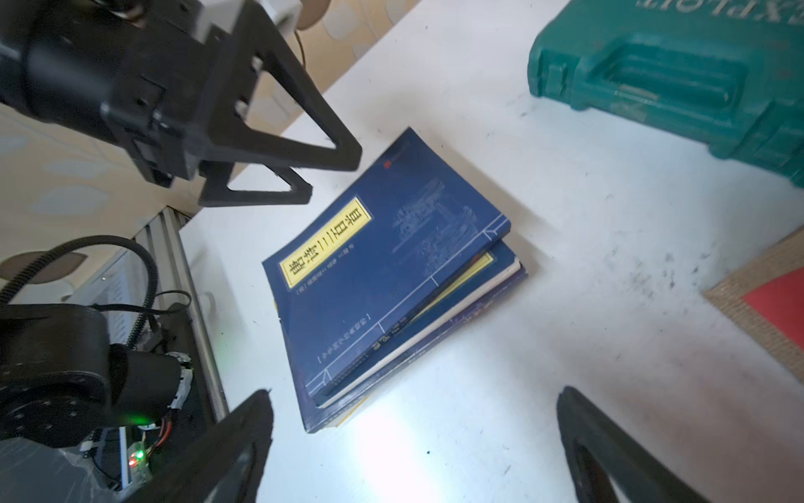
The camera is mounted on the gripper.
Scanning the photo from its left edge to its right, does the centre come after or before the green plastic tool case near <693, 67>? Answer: before
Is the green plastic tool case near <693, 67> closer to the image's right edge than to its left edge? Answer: yes
